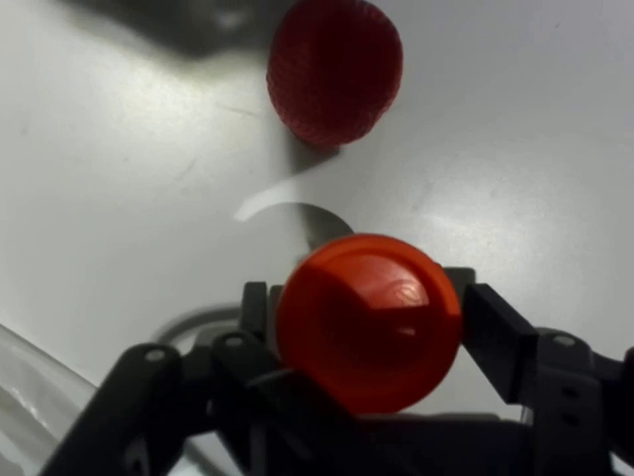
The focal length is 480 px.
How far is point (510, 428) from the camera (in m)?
0.09
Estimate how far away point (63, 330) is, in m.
0.20
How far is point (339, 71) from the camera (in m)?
0.14
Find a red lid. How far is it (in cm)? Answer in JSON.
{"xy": [368, 311], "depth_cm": 13.6}
